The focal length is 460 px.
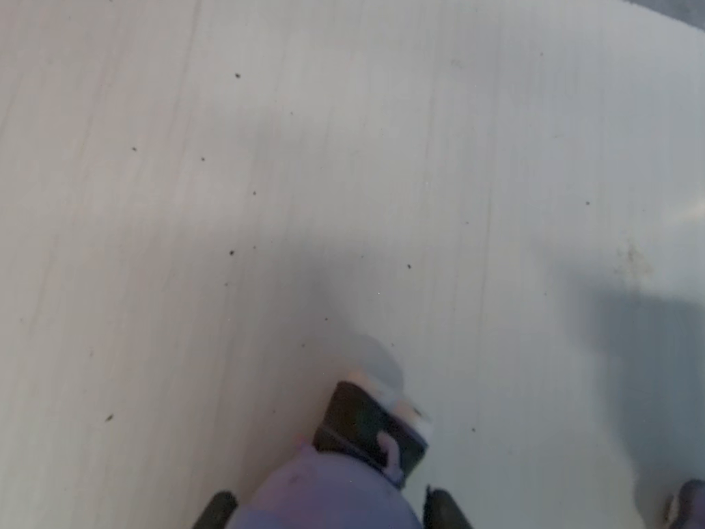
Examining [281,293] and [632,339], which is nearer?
[281,293]

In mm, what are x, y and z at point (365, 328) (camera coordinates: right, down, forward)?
(3, 15, 116)

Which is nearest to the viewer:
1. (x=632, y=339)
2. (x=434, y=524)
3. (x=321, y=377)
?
(x=434, y=524)

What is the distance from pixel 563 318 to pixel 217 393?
9.5 cm

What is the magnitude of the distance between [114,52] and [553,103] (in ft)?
0.413

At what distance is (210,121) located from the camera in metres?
0.113

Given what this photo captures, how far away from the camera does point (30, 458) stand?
0.091m

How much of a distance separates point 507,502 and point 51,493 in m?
0.104

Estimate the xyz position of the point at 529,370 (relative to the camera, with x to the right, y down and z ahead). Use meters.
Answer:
(0.047, 0.027, 0.127)

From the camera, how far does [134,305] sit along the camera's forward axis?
101mm

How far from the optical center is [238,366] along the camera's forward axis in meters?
0.106

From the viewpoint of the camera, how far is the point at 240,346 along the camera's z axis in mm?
107

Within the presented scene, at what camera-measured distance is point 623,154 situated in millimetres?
149

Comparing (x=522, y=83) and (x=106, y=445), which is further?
(x=522, y=83)

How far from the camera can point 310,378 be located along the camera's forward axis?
0.110 metres

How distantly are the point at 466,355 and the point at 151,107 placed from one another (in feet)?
0.324

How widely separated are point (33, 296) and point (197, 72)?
6.2 centimetres

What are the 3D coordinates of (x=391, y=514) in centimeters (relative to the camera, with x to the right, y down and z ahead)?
(0.7, 4.1, 8.3)

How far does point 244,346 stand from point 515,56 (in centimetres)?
11.5

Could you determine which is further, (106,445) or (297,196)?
(297,196)

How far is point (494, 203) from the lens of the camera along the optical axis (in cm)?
13.3

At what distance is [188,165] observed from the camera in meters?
0.110

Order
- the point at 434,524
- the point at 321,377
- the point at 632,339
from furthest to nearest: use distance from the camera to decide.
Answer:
the point at 632,339 → the point at 321,377 → the point at 434,524
